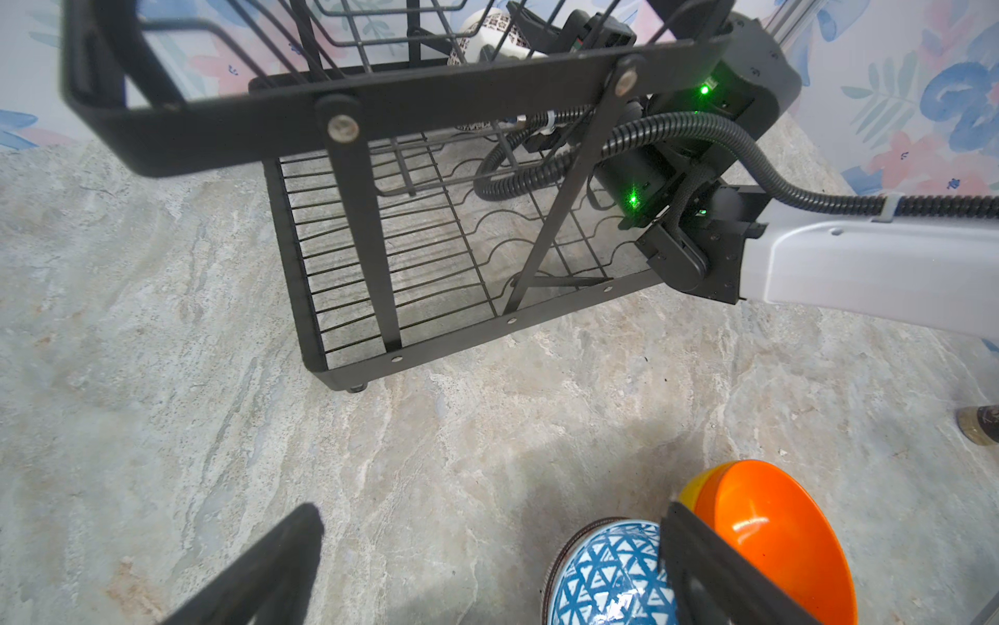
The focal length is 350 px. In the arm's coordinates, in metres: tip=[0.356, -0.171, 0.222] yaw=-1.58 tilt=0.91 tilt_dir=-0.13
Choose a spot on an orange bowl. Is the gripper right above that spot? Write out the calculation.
Orange bowl: pixel (754, 504)
Going straight down, the gripper lands at: (451, 503)
Error right in the image ~ 0.231 m
Error up in the image ~ -0.003 m
Image right, in the arm's axes = (cos(yaw), sin(yaw)) = (cos(-1.58), sin(-1.58)) = (-0.009, -1.000)
Image up, in the arm's axes = (-sin(yaw), cos(yaw)) = (1.000, -0.009)
Move = error right * image right + error up * image up = 0.231 * (-0.009, -1.000) + (-0.003) * (1.000, -0.009) = (-0.005, -0.231) m
Goal = tip + move = (0.356, -0.171) + (-0.005, -0.231) = (0.351, -0.402) m
Distance to move = sqrt((-0.005)**2 + (-0.231)**2) = 0.231 m
Lined up (within 0.02 m)? 0.231 >= 0.02, so no
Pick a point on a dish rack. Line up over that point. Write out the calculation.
Dish rack: pixel (421, 270)
Going straight down, the gripper lands at: (451, 503)
Error right in the image ~ -0.037 m
Error up in the image ~ 0.198 m
Image right, in the arm's axes = (cos(yaw), sin(yaw)) = (cos(-1.58), sin(-1.58)) = (-0.009, -1.000)
Image up, in the arm's axes = (-sin(yaw), cos(yaw)) = (1.000, -0.009)
Move = error right * image right + error up * image up = -0.037 * (-0.009, -1.000) + 0.198 * (1.000, -0.009) = (0.198, 0.035) m
Goal = tip + move = (0.356, -0.171) + (0.198, 0.035) = (0.554, -0.136) m
Distance to move = sqrt(0.198**2 + 0.035**2) = 0.201 m
Already lined up (within 0.02 m)? 0.201 >= 0.02, so no
